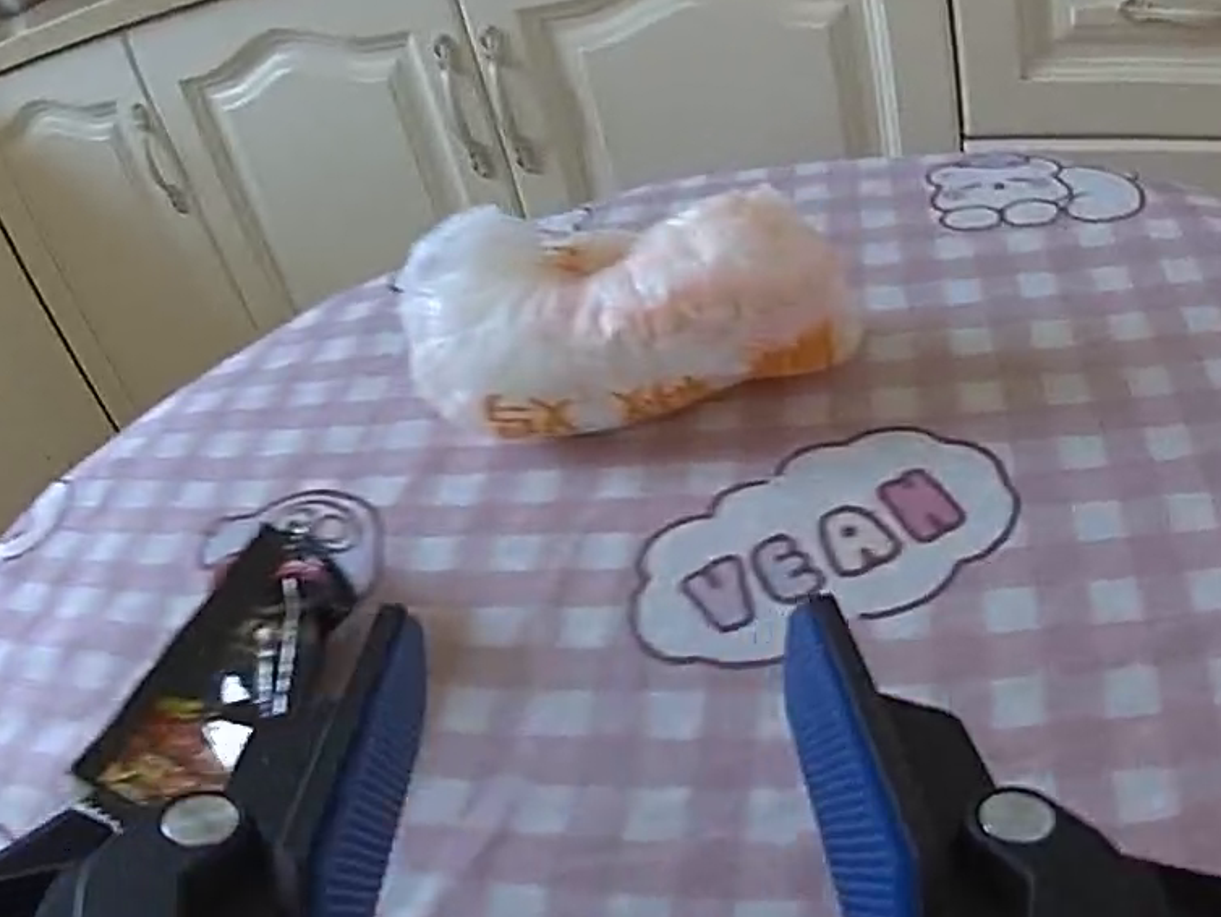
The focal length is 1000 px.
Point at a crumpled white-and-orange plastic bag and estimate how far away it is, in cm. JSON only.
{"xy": [624, 316], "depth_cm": 25.6}
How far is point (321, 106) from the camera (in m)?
0.927
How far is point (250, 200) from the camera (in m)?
1.039
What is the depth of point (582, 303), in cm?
26.4
